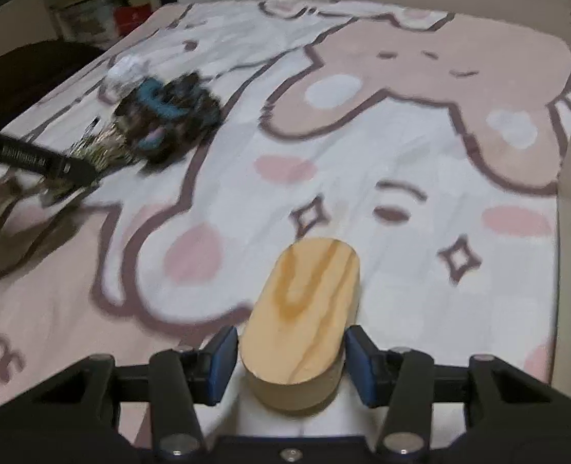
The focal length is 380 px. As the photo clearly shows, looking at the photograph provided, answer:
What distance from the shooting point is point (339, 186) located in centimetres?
26.0

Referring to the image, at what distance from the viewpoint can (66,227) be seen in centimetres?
26.7

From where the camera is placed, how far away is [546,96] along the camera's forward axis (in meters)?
0.29

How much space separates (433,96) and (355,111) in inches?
3.04

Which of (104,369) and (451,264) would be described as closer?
(104,369)

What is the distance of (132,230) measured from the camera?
0.842 ft

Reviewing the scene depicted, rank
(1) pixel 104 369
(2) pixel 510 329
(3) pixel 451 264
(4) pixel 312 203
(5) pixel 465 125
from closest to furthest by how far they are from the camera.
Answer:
(1) pixel 104 369, (2) pixel 510 329, (3) pixel 451 264, (4) pixel 312 203, (5) pixel 465 125

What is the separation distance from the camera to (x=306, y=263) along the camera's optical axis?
155 mm

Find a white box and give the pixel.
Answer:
[568,253]

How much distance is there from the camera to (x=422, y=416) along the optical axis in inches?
2.43

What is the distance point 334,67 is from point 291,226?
8.56 inches

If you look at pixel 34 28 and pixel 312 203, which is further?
pixel 34 28

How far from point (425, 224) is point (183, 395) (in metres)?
0.20

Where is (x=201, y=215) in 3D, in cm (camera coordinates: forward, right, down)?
(25.8, -5.8, -1.1)

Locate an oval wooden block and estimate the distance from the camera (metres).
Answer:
(301, 320), 0.137 metres

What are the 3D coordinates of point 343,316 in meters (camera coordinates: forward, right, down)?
(0.137, 0.021, 0.031)

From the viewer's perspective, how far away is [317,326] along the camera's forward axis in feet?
0.44

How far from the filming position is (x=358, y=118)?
0.30m

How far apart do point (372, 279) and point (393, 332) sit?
0.118 feet
